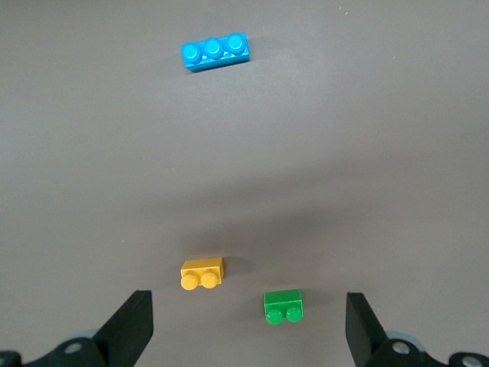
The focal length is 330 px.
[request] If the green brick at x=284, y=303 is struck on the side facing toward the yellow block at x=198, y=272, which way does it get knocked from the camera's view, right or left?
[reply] right
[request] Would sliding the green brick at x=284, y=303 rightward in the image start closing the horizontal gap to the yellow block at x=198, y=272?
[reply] no
